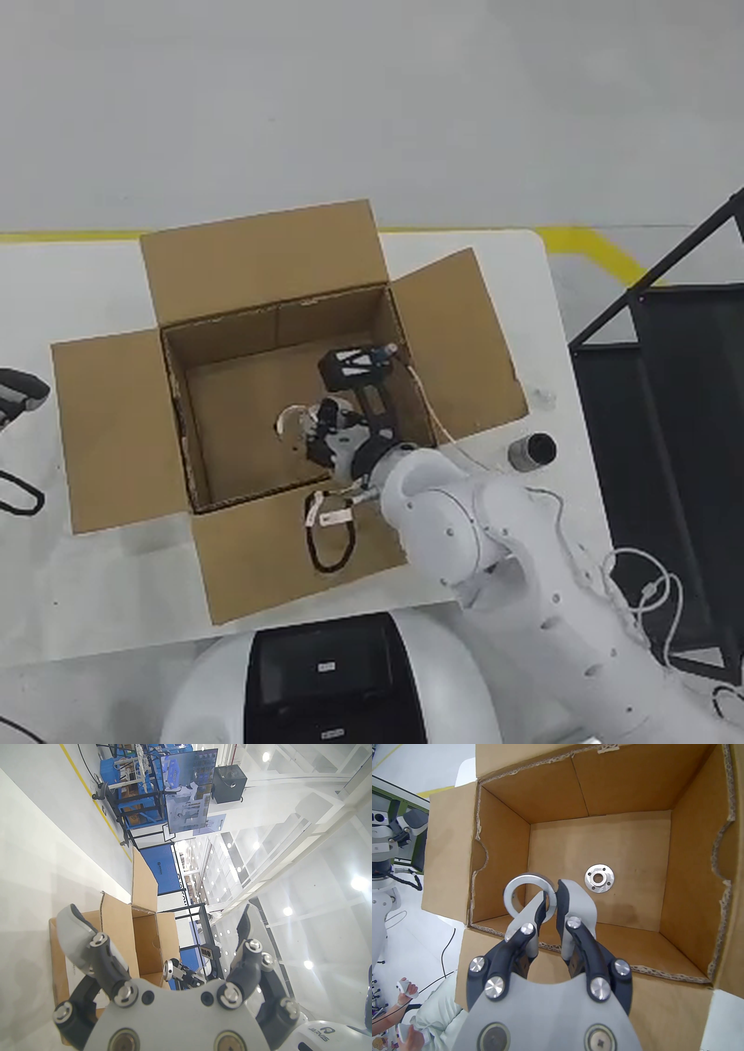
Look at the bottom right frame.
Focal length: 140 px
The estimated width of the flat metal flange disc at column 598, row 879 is 5.9 centimetres.
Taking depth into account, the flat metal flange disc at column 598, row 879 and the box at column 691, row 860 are 14.8 centimetres apart.
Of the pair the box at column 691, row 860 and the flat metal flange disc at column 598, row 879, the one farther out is the flat metal flange disc.
